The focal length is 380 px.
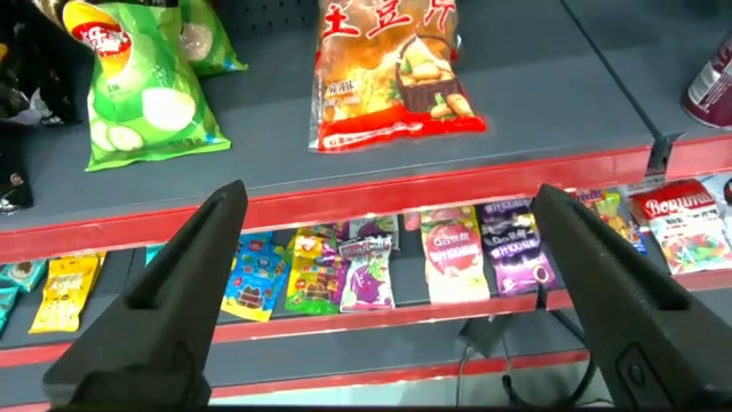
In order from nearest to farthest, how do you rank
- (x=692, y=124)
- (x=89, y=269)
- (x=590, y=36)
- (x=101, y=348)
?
(x=101, y=348)
(x=692, y=124)
(x=590, y=36)
(x=89, y=269)

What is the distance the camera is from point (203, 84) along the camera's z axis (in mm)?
504

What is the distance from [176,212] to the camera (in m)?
0.399

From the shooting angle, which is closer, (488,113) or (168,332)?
(168,332)

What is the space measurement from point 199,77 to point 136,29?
13.5cm

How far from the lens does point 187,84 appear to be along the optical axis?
0.406 metres

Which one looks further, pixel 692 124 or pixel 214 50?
pixel 214 50

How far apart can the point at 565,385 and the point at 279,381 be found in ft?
2.577

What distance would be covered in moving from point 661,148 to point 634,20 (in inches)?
7.84

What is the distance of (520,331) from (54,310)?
3.922 feet

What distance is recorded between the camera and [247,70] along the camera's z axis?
1.659ft

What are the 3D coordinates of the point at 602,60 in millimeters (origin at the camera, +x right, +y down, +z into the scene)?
(277, -179, 432)

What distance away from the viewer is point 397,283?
2.444ft

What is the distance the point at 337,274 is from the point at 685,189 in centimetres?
70.1

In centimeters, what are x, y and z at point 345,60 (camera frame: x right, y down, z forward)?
(-1.8, -15.7, 38.1)

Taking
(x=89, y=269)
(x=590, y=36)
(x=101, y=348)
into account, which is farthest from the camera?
(x=89, y=269)

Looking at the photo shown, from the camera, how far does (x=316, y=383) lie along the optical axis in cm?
105.4

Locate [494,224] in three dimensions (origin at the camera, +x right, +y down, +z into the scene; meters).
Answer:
(0.268, 0.021, 0.767)

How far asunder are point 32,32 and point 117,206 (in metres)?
0.302

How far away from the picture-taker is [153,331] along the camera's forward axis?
0.073m

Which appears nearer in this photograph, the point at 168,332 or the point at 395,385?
the point at 168,332

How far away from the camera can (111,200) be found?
1.371 feet

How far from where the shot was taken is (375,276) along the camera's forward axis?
0.733 meters
